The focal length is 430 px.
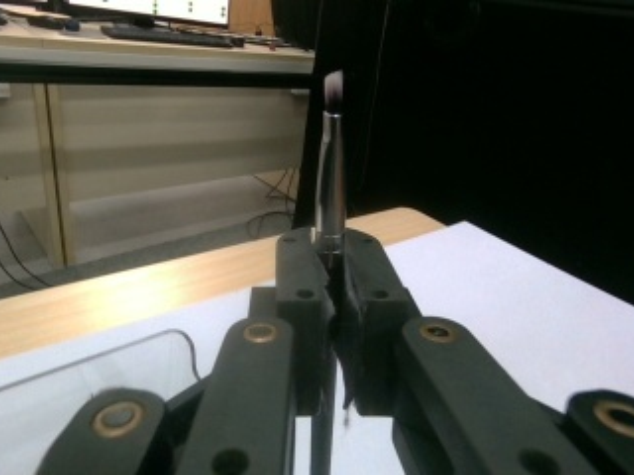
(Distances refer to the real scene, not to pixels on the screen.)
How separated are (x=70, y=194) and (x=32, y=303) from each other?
1.116 metres

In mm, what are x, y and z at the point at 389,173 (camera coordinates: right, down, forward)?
(242, -219, 1484)

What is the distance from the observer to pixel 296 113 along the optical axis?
184.1 cm

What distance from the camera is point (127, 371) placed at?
185mm

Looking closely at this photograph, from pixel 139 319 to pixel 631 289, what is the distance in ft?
3.322

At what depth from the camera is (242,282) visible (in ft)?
1.486

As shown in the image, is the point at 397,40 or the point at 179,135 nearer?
the point at 397,40

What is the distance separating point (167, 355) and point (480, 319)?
1.117 ft

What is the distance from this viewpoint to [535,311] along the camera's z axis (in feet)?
1.560

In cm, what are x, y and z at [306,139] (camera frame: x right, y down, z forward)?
(-3.9, -32.3, 141.9)

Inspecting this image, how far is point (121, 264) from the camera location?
151.8 centimetres

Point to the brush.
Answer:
[333,157]

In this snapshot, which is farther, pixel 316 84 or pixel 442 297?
pixel 316 84

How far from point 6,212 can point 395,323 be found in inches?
57.23

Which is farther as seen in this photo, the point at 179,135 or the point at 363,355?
the point at 179,135

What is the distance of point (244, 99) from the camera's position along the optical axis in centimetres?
162.4

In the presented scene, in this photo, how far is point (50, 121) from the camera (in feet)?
3.871

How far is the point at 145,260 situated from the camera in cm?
156.4
